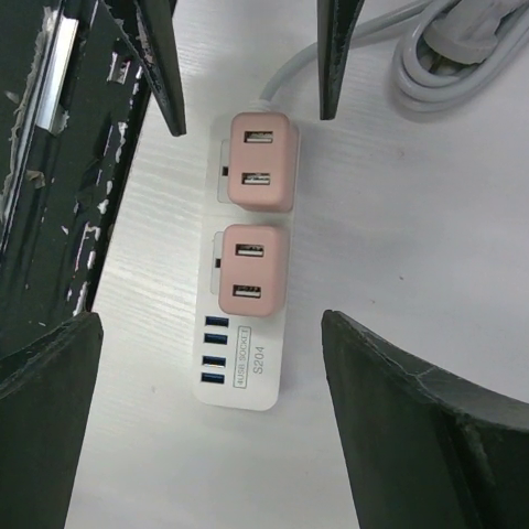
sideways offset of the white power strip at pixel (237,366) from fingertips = Right 1.4 cm.
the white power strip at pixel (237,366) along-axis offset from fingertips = 3.9 cm.
